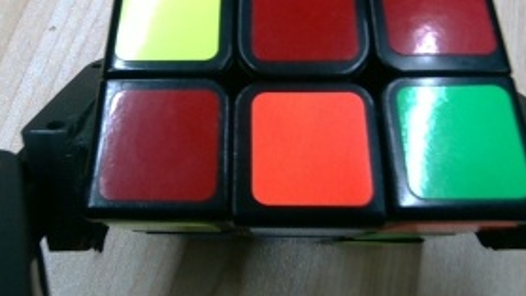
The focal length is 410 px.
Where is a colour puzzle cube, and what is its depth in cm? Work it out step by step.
Location: (310, 115)
Edges: (104, 62), (505, 56)
Size in pixels = sqrt((505 - 104)**2 + (62 - 56)**2) = 401 px
Actual size ~ 6.6 cm
Distance = focal length * actual size / size in pixels = 410 * 6.6 / 401 = 6.7 cm
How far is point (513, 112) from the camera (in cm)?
6.2
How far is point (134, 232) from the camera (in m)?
0.10
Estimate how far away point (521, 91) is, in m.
0.11
